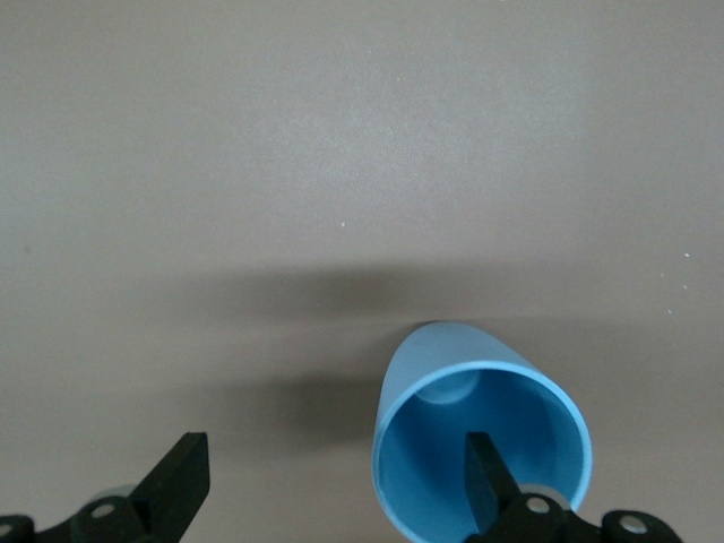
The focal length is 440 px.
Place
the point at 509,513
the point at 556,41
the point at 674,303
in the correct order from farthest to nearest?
the point at 674,303 > the point at 556,41 > the point at 509,513

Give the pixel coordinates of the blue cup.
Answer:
[453,373]

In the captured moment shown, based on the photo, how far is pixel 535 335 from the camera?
0.256 m

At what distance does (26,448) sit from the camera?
276 millimetres

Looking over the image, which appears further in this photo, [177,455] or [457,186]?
[457,186]

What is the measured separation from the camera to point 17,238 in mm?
252

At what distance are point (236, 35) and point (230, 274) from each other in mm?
129

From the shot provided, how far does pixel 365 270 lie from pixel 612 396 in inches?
6.56

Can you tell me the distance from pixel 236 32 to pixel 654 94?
0.735 feet

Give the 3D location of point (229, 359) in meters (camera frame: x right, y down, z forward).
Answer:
(-0.082, 0.050, 0.262)

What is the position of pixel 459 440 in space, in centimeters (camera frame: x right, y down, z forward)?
(5.2, 9.0, 24.0)

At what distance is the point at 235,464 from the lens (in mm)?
274

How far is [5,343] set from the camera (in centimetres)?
26.4

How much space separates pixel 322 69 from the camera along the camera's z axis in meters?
0.233

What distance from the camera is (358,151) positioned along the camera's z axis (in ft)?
0.786

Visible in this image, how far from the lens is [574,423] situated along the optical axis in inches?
6.70

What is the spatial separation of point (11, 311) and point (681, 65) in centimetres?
40.1

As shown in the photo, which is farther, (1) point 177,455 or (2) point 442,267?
(2) point 442,267
